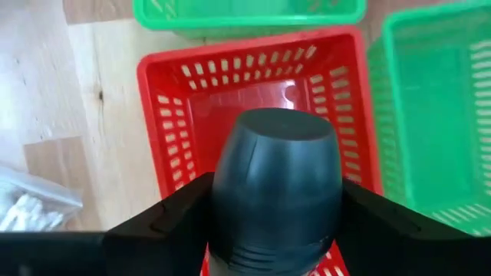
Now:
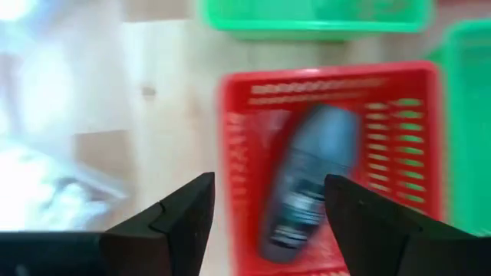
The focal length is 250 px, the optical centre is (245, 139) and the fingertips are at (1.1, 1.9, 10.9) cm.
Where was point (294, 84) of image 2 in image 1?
[226, 61]
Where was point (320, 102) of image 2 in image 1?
[266, 80]
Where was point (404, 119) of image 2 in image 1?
[341, 88]
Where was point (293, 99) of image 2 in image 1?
[235, 78]
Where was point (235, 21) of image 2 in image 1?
[178, 20]
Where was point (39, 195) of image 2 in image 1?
out of view
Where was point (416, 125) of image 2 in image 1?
[350, 93]
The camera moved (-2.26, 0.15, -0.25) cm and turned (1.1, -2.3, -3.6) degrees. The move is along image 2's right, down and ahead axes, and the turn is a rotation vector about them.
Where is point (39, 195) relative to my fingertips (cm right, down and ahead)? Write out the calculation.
In image 1: out of view, so can't triangulate
Depth ≈ 17.7 cm
Right of the camera ≈ -14.8 cm
Down from the camera ≈ 4.0 cm
Offset = (right, down, depth) − fingertips = (-14.8, 4.0, 17.7) − (1.1, 1.9, 10.9) = (-15.9, 2.1, 6.8) cm
Between the fingers? no
